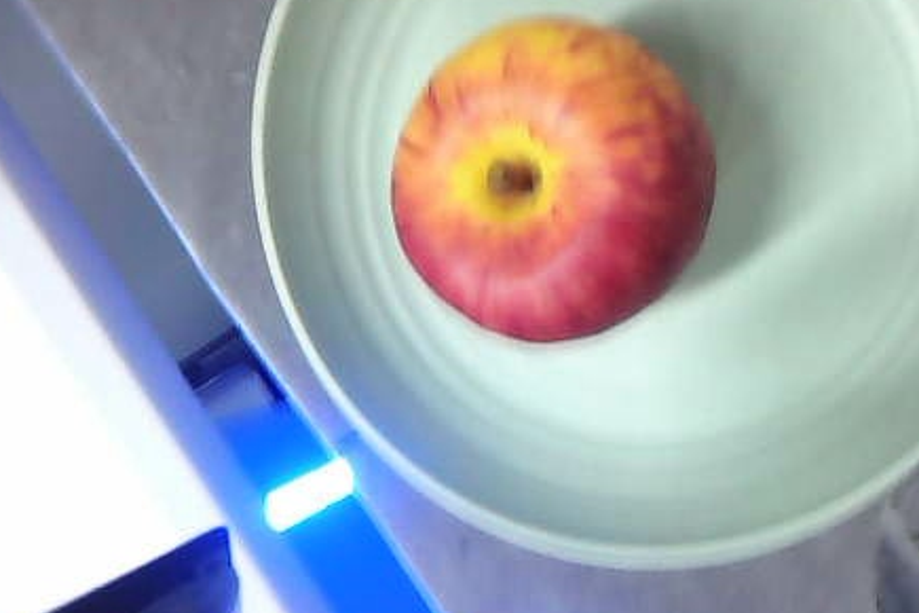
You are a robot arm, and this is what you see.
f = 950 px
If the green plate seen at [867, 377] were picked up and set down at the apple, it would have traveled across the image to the left.
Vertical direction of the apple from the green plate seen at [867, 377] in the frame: up
